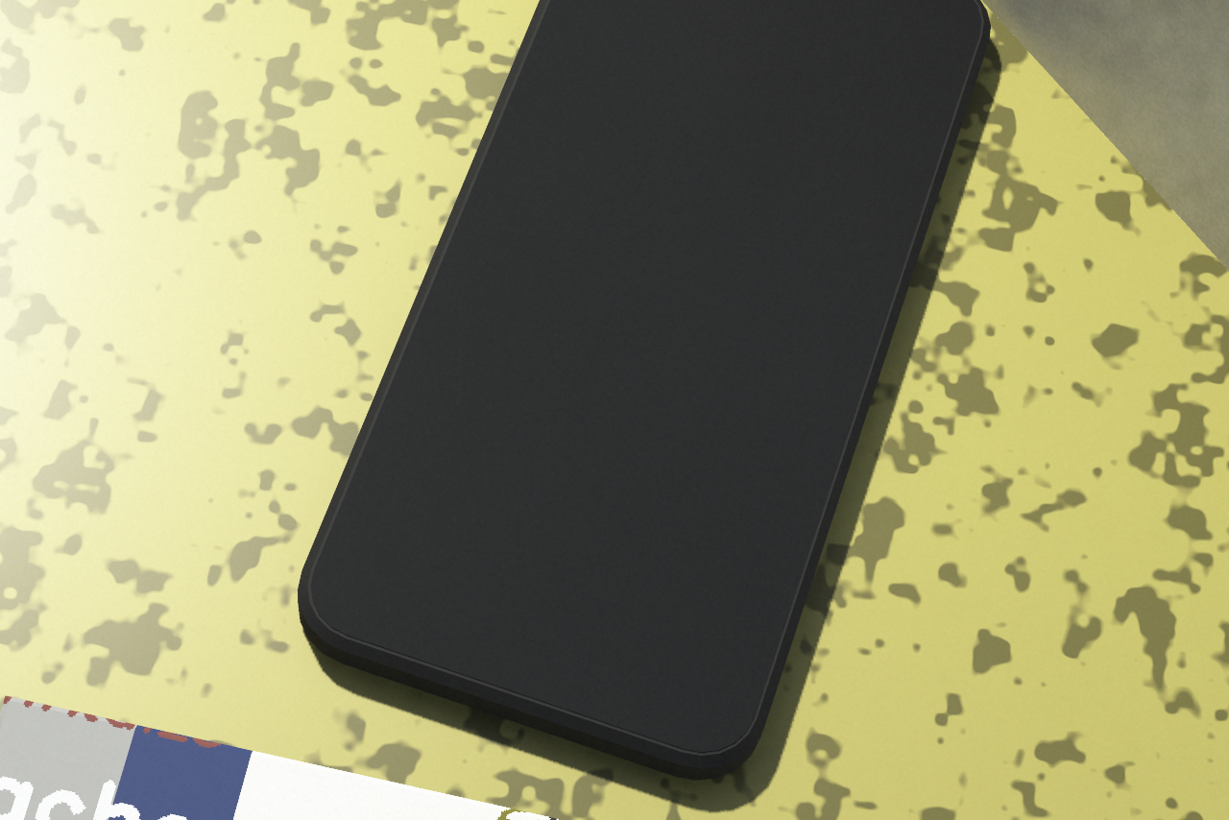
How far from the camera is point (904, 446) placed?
509 millimetres

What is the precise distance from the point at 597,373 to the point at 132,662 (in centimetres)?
8.7

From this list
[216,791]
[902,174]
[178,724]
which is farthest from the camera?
[902,174]

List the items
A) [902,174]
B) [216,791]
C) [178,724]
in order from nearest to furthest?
[216,791]
[178,724]
[902,174]

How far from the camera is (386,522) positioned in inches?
19.13

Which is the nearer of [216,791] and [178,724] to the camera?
[216,791]

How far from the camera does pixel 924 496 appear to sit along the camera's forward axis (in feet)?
1.657

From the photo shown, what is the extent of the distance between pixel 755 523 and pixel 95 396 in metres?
0.108

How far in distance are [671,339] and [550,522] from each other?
39mm

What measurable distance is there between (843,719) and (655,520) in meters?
0.043

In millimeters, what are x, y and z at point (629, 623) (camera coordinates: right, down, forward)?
(2, 33, 481)

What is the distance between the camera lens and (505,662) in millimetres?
477

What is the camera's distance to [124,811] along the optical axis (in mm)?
365

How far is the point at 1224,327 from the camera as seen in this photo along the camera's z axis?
52.5 centimetres

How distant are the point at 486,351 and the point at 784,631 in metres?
0.066

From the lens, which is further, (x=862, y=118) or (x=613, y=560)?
(x=862, y=118)

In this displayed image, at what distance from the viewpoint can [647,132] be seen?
523mm

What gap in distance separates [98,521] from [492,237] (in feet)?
0.259

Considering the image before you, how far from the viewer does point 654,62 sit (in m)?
0.530

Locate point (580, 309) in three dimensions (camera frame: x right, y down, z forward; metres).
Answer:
(-0.006, -0.016, 0.506)

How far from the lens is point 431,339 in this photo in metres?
0.501

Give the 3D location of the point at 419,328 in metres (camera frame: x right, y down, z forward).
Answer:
(-0.031, -0.013, 0.502)
